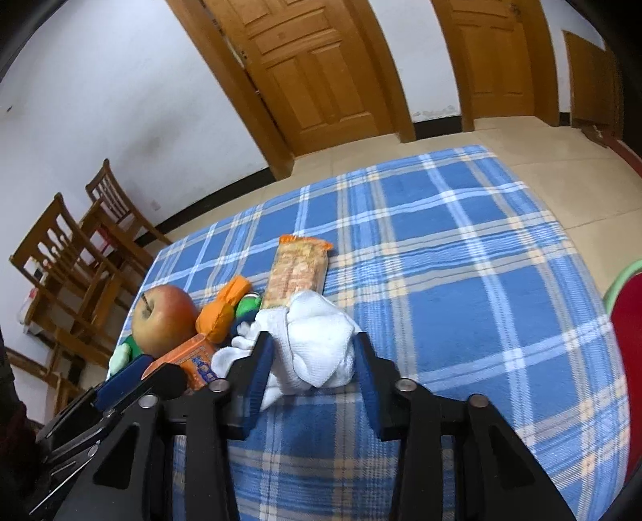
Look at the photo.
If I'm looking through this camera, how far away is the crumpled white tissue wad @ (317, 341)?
0.120 m
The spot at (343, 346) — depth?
0.118 m
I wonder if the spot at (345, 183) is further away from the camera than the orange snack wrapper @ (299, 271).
yep
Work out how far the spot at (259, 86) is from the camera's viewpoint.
1.324 m
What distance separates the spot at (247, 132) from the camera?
1.362 m
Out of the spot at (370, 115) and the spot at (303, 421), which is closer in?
the spot at (303, 421)
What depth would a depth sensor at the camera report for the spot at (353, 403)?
0.129 m
